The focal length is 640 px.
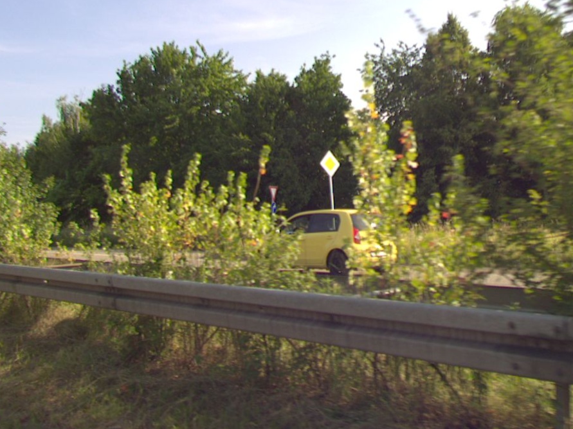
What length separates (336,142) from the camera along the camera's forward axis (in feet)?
131

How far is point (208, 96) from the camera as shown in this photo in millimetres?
42131

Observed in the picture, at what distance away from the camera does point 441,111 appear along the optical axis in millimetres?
37436

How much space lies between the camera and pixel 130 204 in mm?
5624

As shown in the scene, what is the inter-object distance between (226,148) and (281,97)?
182 inches

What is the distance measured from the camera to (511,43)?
2.71 m

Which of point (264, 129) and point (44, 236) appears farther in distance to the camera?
point (264, 129)

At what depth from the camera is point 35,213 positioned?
9071 millimetres

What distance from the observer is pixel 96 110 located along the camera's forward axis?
4452 cm

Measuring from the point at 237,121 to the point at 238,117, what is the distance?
2192 millimetres

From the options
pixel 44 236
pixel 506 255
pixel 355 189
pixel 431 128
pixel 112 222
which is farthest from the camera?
pixel 355 189

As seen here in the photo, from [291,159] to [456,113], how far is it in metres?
10.2

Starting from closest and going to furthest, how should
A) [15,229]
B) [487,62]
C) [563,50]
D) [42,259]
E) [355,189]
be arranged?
1. [487,62]
2. [563,50]
3. [42,259]
4. [15,229]
5. [355,189]

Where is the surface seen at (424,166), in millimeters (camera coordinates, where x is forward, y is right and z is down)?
(36889, 8144, -2768)

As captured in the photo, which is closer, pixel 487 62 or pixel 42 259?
pixel 487 62

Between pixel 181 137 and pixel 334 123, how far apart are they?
10902 millimetres

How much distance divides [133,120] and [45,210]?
116 feet

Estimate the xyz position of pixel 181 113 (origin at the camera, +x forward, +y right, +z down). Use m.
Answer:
(42.42, -6.70, -6.30)

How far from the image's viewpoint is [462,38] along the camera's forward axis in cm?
291

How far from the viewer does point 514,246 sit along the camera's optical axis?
322 centimetres

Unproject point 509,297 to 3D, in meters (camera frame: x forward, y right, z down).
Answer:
(3.69, 1.33, 0.48)

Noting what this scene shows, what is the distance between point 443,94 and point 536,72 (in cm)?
3535

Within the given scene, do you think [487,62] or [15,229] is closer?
[487,62]
